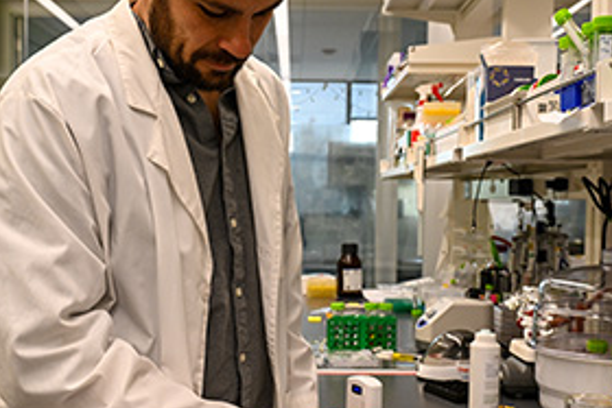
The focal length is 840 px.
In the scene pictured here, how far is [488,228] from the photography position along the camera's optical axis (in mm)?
3744

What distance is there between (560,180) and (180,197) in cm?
178

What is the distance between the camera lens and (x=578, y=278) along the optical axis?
80.0 inches

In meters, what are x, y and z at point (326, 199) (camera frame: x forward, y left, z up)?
(5.33, -0.13, 0.02)

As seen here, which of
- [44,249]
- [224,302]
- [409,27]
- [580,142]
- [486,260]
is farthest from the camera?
[409,27]

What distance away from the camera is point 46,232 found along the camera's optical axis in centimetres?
104

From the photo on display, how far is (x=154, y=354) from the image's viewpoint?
113cm

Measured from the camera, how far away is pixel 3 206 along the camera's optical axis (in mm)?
1053

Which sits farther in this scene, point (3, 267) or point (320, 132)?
point (320, 132)

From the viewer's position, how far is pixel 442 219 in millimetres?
4270

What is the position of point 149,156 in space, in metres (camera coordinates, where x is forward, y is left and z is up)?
(1.15, 0.21, 0.06)

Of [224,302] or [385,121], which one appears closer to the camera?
[224,302]

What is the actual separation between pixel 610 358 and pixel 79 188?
90 cm

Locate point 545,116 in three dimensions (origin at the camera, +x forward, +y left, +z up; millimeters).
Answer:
(1364, -384, 139)

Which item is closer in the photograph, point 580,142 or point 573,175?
point 580,142

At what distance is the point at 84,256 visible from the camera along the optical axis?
1.05 meters

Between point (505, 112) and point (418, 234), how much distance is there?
11.3 ft

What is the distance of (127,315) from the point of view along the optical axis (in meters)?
1.13

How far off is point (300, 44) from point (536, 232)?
3.41 meters

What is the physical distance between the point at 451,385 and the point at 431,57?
146cm

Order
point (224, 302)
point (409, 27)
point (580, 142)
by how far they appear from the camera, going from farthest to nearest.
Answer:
point (409, 27), point (580, 142), point (224, 302)

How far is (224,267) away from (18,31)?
4182 mm

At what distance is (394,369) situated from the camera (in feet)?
6.83
